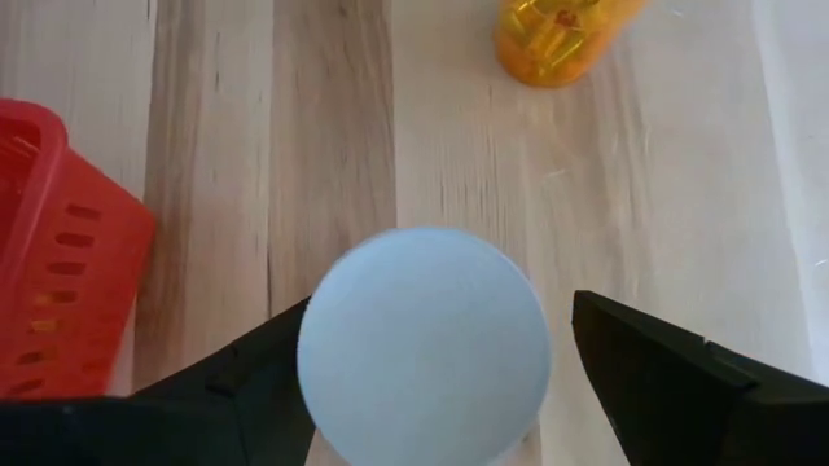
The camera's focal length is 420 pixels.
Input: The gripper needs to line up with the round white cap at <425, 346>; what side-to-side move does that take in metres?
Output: left by 0.010 m
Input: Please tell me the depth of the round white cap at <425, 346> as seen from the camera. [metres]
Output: about 0.073 m
